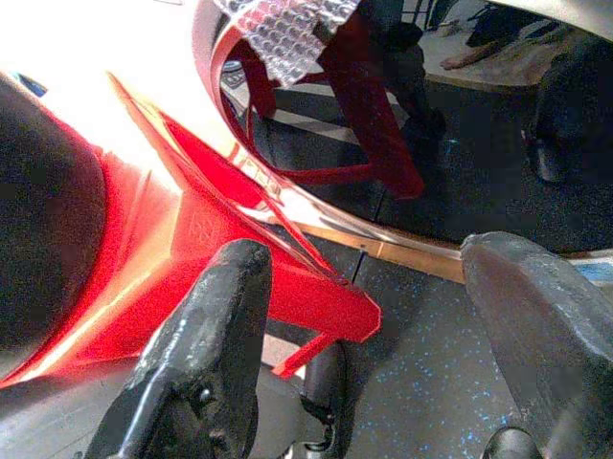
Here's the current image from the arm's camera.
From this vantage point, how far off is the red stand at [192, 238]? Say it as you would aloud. twenty-six centimetres
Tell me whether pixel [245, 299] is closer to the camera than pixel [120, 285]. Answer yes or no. yes
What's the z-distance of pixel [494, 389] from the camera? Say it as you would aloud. fifty-eight centimetres
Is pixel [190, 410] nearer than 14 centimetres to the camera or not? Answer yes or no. yes
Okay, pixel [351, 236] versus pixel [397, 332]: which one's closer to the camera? pixel [397, 332]
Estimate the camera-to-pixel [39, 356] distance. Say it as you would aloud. twenty-five centimetres
